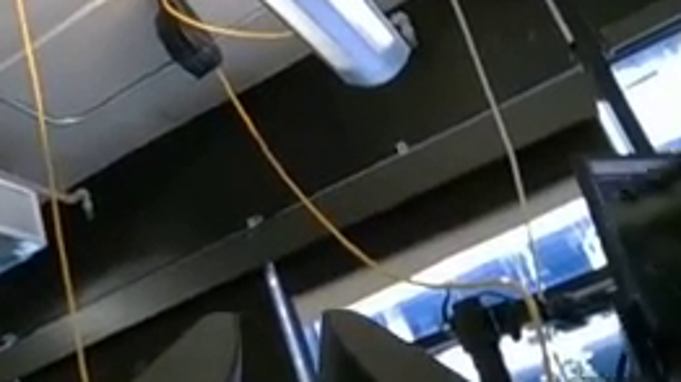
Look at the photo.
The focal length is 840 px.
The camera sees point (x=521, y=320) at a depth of 1.36m.
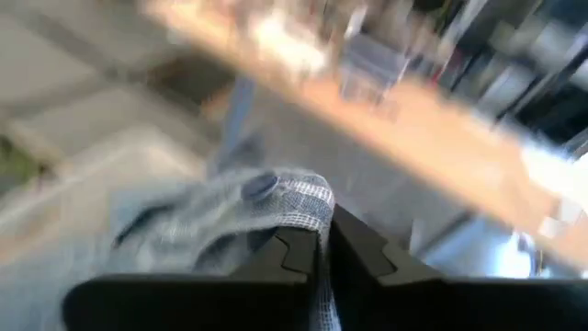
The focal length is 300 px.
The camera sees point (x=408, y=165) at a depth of 0.88m.
